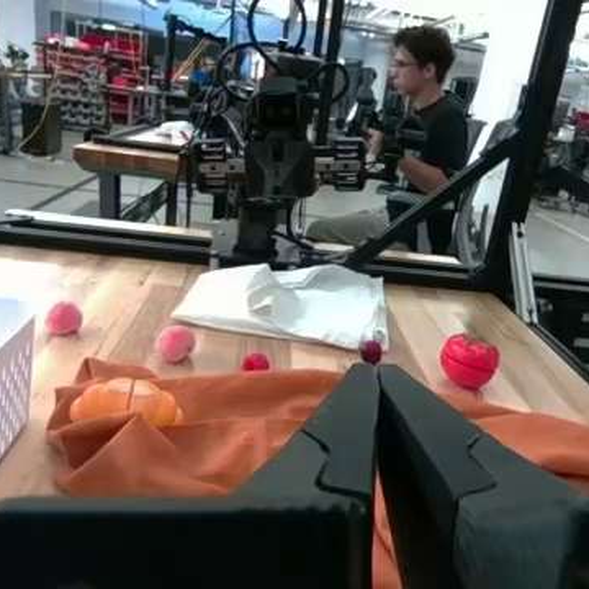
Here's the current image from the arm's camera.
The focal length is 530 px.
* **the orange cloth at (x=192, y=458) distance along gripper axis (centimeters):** 20
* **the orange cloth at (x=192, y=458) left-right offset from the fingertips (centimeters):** left 11
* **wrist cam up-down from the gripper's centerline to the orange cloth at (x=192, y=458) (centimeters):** down 16
